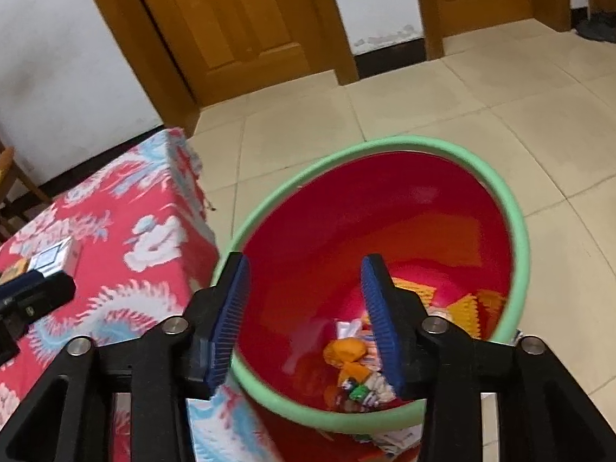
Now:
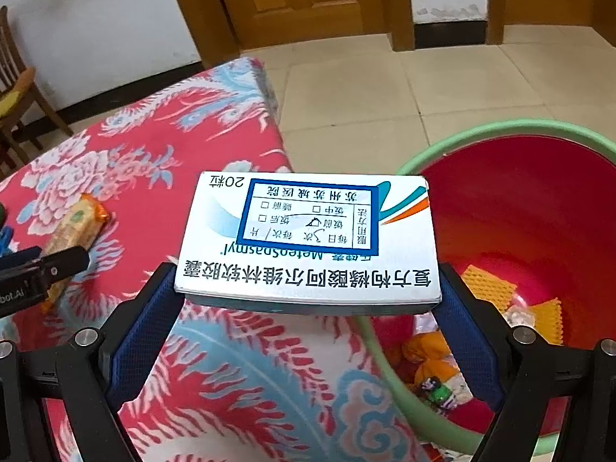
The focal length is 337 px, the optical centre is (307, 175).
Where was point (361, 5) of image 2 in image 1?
[304, 46]
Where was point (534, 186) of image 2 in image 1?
[399, 196]
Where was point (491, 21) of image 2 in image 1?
[427, 37]
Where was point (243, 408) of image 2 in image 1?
hidden
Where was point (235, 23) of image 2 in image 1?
[191, 82]
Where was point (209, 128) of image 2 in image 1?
[132, 194]
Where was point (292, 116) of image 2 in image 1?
[248, 166]
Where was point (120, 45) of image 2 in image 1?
[88, 118]
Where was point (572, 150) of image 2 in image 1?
[416, 159]
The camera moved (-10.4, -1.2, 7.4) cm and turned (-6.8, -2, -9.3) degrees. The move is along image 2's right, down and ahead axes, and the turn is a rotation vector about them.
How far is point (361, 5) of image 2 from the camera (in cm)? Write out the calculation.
In image 1: (304, 46)
Lens distortion: too large to triangulate
Depth by eye ≈ 144.8 cm
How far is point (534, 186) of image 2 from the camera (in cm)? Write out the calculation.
In image 1: (399, 196)
Lens distortion: too large to triangulate
Depth by eye ≈ 25.7 cm
